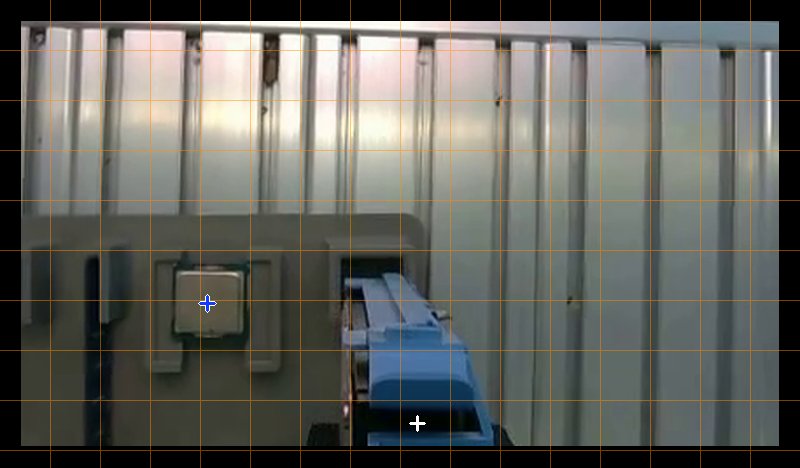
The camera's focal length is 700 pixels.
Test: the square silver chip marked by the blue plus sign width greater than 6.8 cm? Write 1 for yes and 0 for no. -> 0
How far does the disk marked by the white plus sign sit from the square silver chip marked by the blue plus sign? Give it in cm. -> 22.7 cm.
